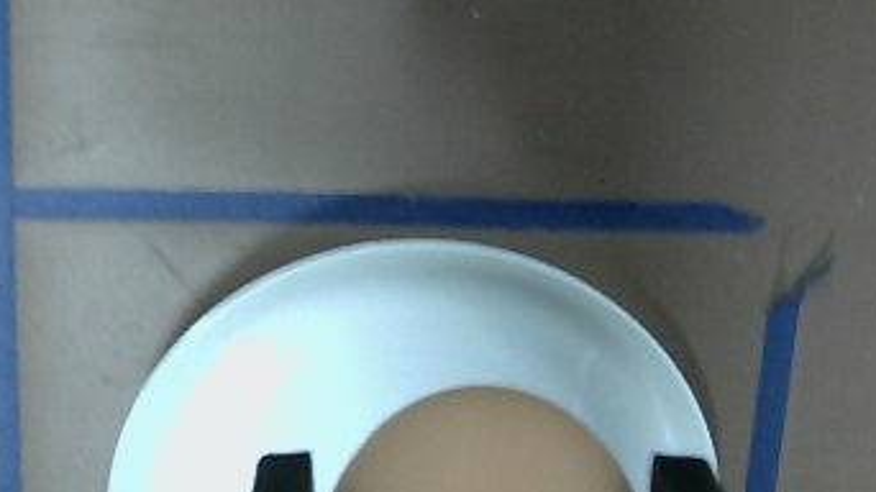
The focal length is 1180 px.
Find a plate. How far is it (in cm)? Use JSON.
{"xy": [311, 357], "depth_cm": 32.8}
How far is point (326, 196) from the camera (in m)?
0.323
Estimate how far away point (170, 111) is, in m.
0.317
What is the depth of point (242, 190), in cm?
32.2
